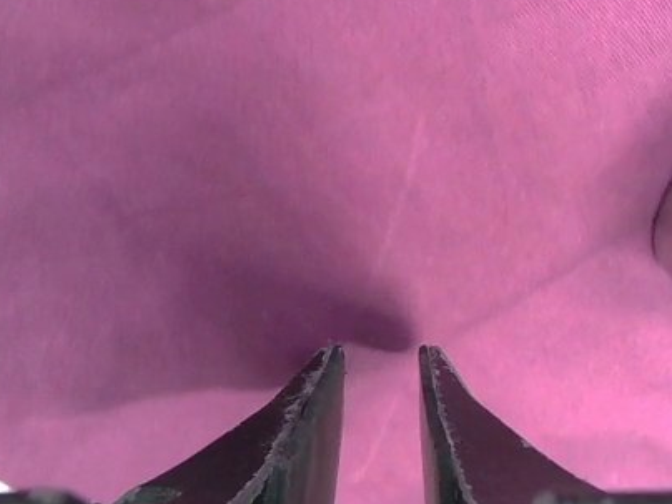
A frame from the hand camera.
[request] how far away is pixel (424, 153) from the camera in this shot
[reply] 13.3 cm
[request] Which is closer to the camera if you compare pixel (621, 386) and pixel (519, 218)?
[reply] pixel (519, 218)
[request] How long would a straight line from pixel (664, 113) to pixel (44, 177) be?
[reply] 12.9 cm
